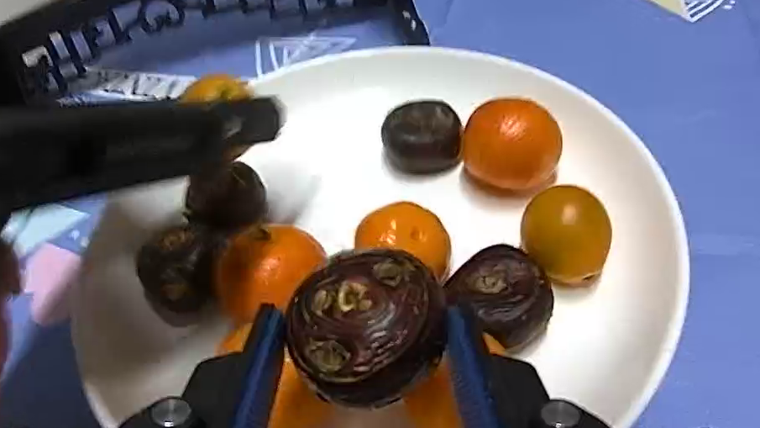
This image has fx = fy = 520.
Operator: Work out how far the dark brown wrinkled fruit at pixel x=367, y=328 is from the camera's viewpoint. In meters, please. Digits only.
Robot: 0.108
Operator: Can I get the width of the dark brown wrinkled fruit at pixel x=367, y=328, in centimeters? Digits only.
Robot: 3.9
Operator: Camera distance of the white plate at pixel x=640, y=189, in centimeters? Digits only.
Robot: 19.6
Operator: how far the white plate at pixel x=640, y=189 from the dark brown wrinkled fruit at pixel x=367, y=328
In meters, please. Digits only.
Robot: 0.148
